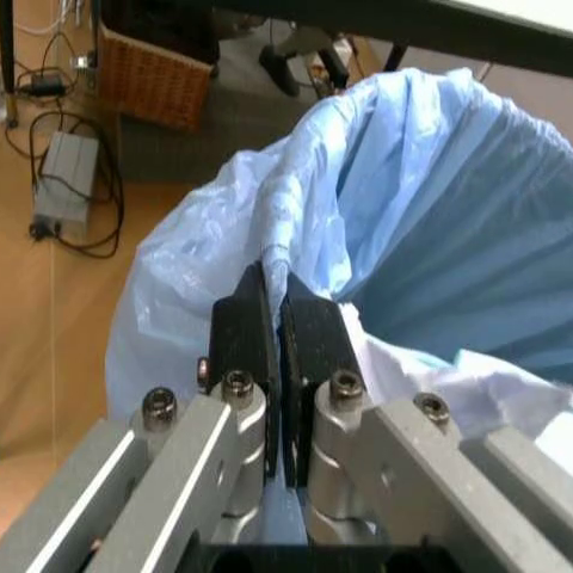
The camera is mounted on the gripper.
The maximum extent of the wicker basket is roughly 0.285 metres.
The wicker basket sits 1.065 metres from the camera.
